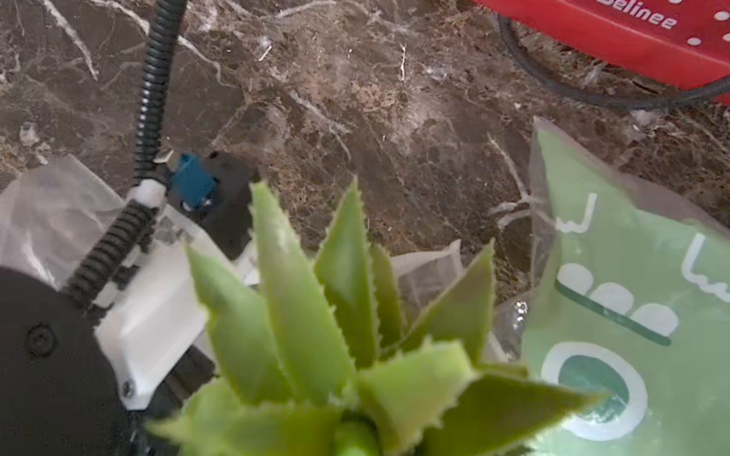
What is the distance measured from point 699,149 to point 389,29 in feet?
0.68

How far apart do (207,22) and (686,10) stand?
291mm

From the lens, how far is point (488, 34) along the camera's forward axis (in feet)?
1.08

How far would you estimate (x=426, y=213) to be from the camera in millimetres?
308

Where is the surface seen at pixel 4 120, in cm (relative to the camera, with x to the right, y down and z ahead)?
(-24.3, -6.8, 32.9)

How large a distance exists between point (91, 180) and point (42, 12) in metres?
0.13

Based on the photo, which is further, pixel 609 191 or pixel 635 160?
pixel 635 160

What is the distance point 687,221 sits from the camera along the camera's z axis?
0.674ft

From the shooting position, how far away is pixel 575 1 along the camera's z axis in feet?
0.95

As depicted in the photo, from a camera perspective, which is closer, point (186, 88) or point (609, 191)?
point (609, 191)

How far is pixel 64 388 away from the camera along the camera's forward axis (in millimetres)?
111

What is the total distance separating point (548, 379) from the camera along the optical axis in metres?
0.24

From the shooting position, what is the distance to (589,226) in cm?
22.2

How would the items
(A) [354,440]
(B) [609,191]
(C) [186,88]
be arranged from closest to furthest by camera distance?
1. (A) [354,440]
2. (B) [609,191]
3. (C) [186,88]

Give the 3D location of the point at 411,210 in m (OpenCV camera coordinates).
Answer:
(0.028, -0.011, 0.308)

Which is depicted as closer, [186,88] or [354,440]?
[354,440]

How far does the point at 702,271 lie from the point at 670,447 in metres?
0.07

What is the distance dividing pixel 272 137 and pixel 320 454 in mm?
265

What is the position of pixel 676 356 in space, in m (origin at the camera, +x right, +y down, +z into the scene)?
(0.127, 0.048, 0.210)

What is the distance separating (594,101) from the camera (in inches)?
12.33

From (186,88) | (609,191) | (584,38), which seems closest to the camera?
(609,191)

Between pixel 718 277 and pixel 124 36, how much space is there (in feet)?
1.20

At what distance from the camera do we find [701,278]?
0.20 m
